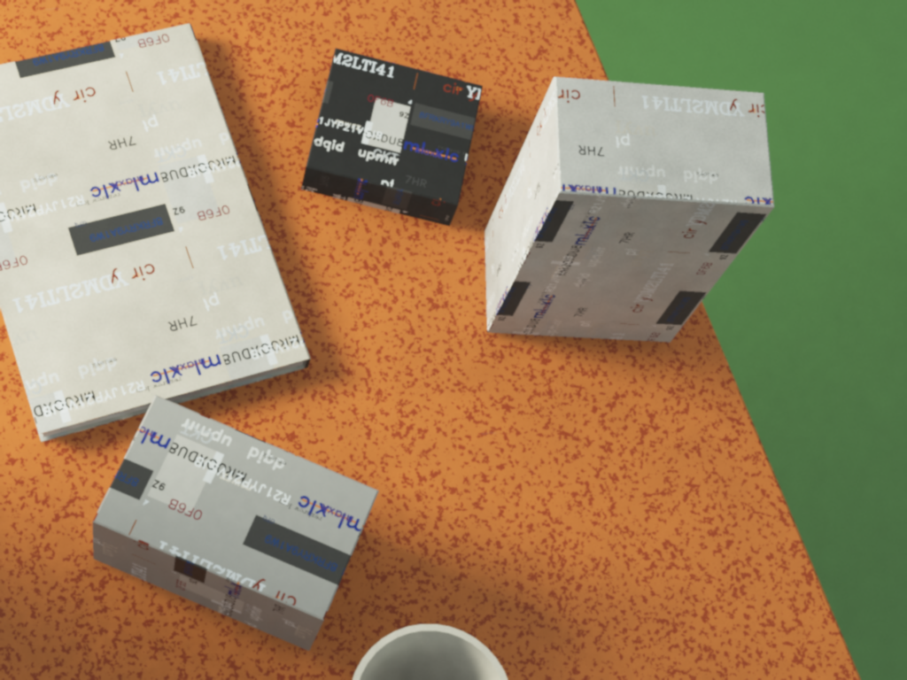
[request] Please compare the spot at pixel (716, 302) and the spot at pixel (518, 652) and say which is nearer to the camera.
[reply] The spot at pixel (518, 652).
[request] Distance of the box at pixel (625, 209) from the lens?
[reply] About 83.7 centimeters.
[request] In this image, is the book at pixel (131, 236) over 40 centimeters away from the camera?
[reply] Yes.
[request] Is the spot at pixel (224, 223) nearer the camera than the spot at pixel (557, 131), or is it the reverse?
[reply] The spot at pixel (557, 131).
[request] In three-dimensional space, how far apart are the spot at pixel (716, 302) and the box at pixel (625, 209)?
[reply] About 109.9 centimeters.
[request] How far back from the lens is the spot at pixel (268, 477)?
[reply] About 85.3 centimeters.
